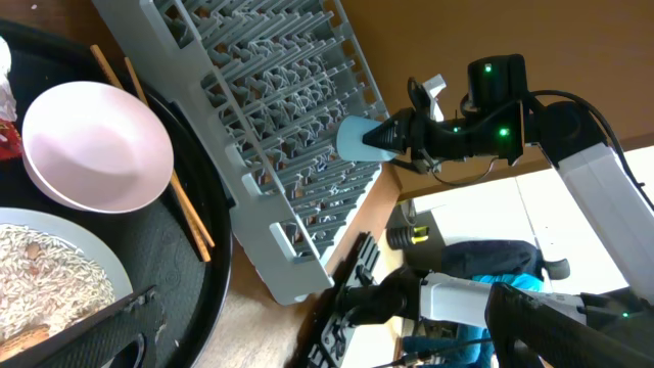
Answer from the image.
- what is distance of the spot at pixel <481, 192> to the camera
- 246.8 centimeters.
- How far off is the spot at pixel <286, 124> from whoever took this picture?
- 57.3 centimeters.
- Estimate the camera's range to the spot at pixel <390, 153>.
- 51.8 centimeters.
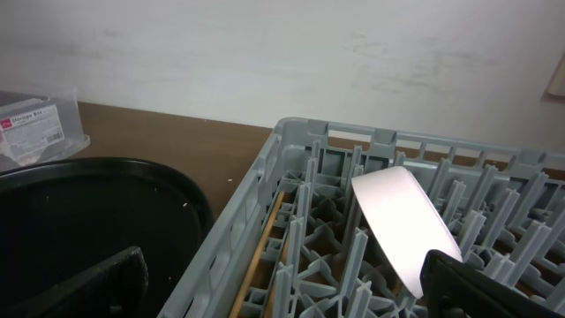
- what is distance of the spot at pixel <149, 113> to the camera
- 68.7 centimeters.
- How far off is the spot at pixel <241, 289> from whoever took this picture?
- 25.9 centimeters.
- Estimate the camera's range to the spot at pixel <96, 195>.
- 39.7 centimeters.
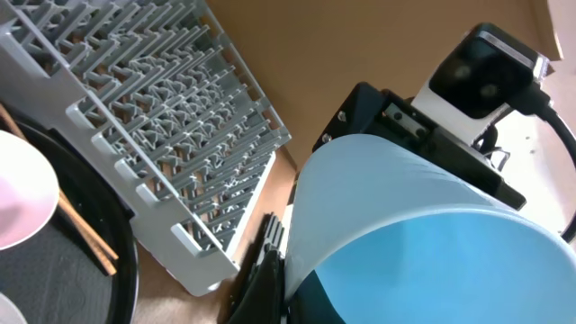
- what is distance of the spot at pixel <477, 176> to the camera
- 19.5 centimeters.
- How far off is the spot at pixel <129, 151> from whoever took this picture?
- 36.2 centimeters.
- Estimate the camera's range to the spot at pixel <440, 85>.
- 19.7 centimeters.
